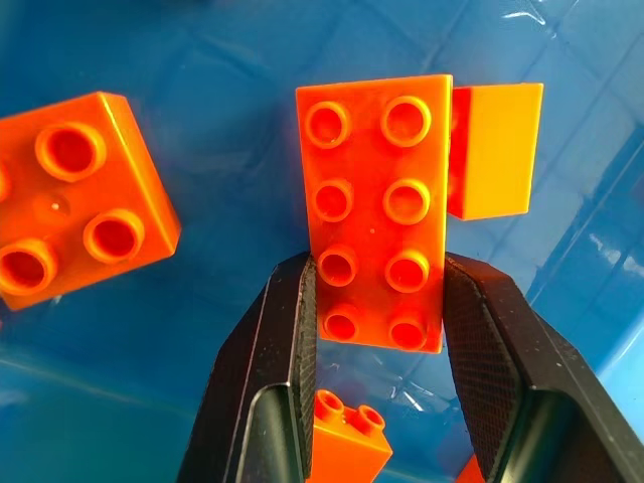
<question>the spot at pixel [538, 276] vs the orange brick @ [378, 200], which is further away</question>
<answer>the spot at pixel [538, 276]</answer>
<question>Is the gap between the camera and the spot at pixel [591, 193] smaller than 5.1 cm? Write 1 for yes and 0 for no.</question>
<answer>0</answer>
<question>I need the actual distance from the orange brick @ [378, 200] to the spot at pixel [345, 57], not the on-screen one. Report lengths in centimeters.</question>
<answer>3.8 cm</answer>
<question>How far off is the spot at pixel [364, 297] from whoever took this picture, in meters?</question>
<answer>0.088 m</answer>
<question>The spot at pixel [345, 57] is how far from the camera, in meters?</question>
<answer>0.093 m</answer>
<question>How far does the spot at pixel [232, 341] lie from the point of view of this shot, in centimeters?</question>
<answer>6.6 cm</answer>
